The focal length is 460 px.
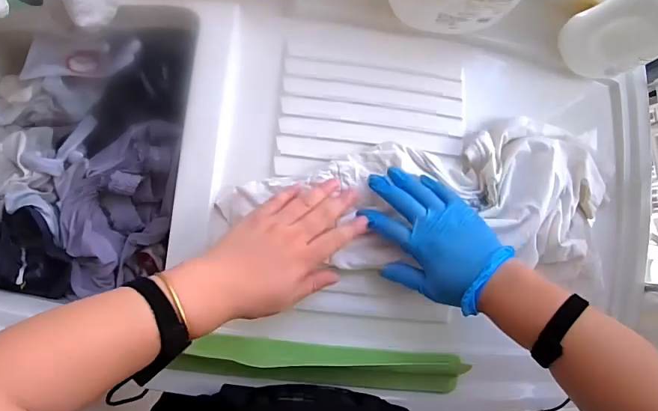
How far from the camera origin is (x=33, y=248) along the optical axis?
1.797 feet

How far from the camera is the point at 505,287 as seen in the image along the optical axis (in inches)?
16.99

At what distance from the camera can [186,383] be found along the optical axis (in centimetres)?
50.7

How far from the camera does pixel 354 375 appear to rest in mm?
492

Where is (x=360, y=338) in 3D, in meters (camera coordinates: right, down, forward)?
(0.036, 0.140, 0.479)

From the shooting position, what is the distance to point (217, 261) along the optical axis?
40.4cm

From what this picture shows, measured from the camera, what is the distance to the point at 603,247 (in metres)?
0.589

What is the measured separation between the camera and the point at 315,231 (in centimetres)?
46.0

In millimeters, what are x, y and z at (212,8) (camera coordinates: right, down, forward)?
(-139, -250, 531)

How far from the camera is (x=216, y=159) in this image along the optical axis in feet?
1.713

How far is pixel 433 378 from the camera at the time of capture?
0.518 m
